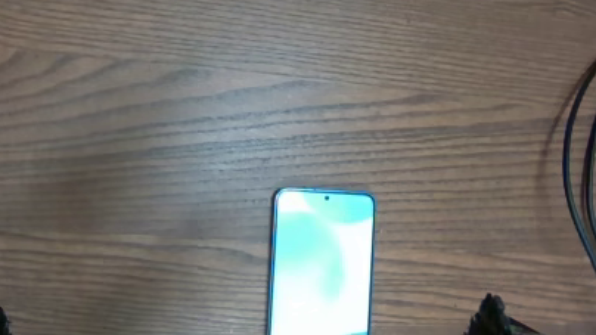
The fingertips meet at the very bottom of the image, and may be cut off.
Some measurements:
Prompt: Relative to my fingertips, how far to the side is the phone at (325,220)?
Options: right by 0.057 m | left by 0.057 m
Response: right by 0.057 m

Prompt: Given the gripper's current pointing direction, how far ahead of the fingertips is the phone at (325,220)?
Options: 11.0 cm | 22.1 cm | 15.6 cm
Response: 22.1 cm

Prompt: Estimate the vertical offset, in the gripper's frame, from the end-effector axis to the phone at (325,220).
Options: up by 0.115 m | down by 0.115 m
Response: down by 0.115 m

